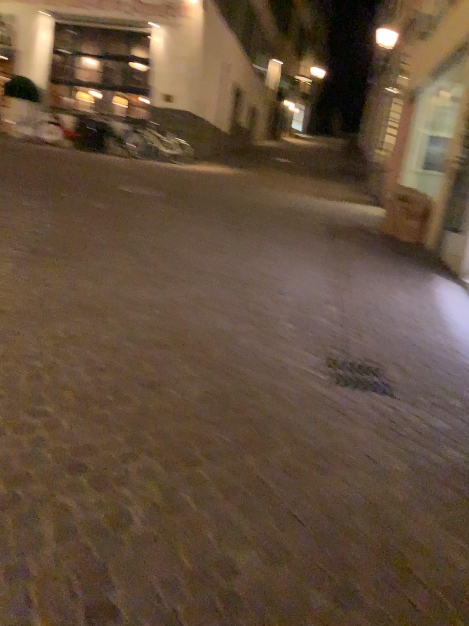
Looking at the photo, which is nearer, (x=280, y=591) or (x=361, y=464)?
(x=280, y=591)

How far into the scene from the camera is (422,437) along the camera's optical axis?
2570 mm

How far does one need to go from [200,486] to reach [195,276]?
9.43ft

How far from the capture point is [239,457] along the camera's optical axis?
217 cm

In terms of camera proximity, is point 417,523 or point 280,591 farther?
point 417,523

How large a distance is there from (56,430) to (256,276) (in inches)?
121

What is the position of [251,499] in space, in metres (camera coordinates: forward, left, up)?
(1.92, -0.07, -0.71)

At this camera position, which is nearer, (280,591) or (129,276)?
(280,591)

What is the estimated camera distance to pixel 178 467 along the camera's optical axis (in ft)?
6.70

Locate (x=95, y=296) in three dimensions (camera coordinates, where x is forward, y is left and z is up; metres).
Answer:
(3.76, 1.00, 0.07)

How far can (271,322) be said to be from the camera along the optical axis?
3893mm

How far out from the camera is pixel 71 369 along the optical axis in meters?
2.69

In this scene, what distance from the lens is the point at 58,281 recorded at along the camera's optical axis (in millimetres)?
3908

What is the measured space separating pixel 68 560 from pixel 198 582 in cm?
39

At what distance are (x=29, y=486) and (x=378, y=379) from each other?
2186 millimetres

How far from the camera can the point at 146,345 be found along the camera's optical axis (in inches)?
124

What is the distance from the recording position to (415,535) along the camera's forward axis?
1879mm

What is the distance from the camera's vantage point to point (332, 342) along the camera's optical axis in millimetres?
3734

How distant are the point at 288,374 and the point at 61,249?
2.63 m

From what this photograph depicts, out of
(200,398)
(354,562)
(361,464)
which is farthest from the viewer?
(200,398)

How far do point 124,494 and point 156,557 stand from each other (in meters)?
0.31

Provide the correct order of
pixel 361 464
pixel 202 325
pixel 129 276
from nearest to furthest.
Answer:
pixel 361 464
pixel 202 325
pixel 129 276

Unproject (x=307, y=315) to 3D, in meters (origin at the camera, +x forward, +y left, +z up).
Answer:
(4.19, -0.60, -0.08)
